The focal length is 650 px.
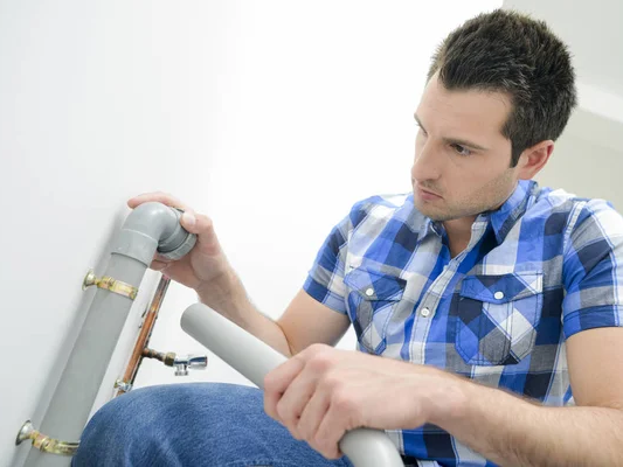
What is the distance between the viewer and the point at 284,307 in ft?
4.62

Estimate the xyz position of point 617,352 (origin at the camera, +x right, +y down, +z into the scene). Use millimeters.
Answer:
(417, 162, 894)

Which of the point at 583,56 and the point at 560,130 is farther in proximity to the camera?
the point at 583,56

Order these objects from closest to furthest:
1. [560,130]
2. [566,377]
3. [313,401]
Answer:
[313,401]
[566,377]
[560,130]

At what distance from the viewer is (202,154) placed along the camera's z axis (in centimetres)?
121

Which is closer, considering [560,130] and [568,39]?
[560,130]

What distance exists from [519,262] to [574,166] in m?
2.97

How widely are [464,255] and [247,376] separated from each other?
536mm

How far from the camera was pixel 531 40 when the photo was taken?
3.86ft

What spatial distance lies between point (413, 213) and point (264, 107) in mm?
415

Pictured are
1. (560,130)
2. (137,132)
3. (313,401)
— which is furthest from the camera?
(560,130)

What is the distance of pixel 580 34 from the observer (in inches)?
115

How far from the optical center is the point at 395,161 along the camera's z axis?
5.06ft

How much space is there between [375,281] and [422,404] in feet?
1.88

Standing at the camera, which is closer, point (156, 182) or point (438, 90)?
point (156, 182)

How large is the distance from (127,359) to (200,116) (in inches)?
17.1

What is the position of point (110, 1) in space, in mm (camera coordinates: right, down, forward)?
(-200, -231, 650)

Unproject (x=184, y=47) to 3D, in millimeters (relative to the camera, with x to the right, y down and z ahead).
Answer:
(-188, -275, 964)

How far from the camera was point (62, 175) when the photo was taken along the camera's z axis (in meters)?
0.61

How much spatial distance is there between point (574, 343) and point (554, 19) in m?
2.26

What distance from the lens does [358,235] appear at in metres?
1.27

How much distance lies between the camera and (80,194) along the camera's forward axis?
0.67m

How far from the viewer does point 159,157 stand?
0.95 metres
